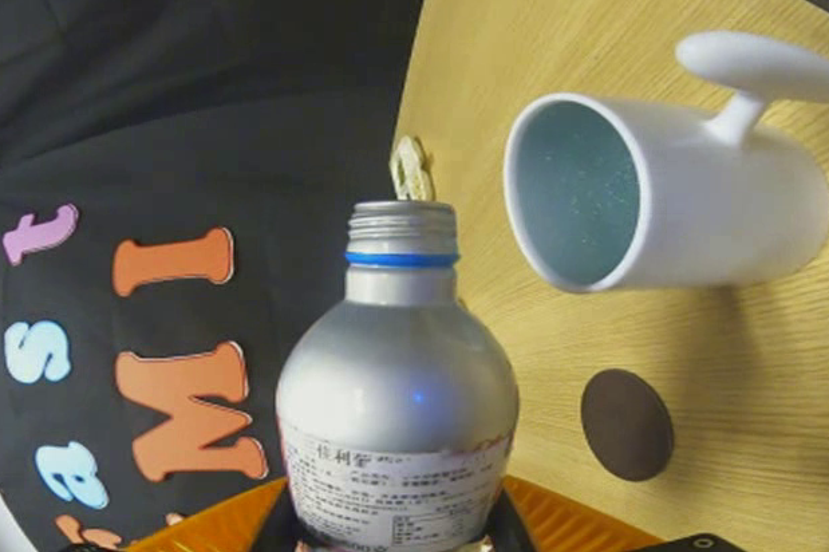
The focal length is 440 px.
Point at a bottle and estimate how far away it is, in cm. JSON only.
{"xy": [399, 402], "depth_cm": 8.9}
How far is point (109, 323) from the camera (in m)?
0.653
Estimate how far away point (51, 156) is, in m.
0.625
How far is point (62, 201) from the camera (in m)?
0.634
